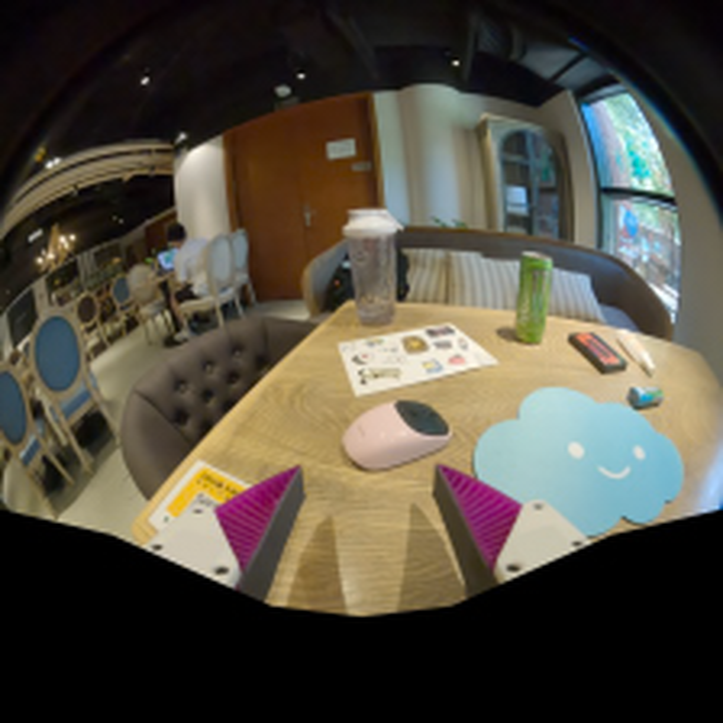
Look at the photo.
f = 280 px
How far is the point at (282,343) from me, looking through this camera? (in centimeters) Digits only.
77.4
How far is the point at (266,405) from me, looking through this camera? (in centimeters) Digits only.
35.6
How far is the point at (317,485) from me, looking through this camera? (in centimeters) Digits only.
24.1
